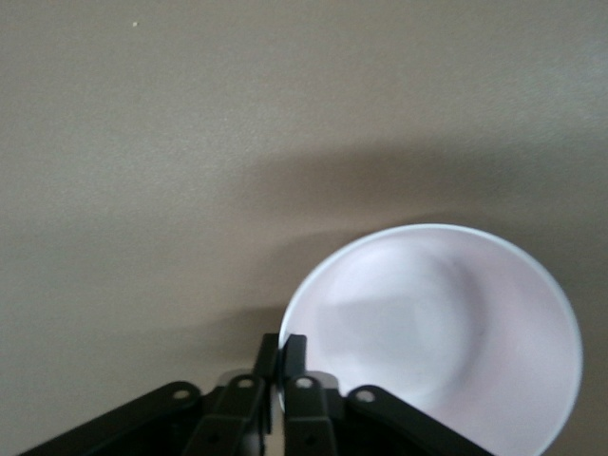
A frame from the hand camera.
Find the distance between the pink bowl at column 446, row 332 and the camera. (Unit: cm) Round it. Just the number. 19
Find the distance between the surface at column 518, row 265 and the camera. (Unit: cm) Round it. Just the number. 16
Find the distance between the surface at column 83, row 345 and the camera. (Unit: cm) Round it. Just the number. 20
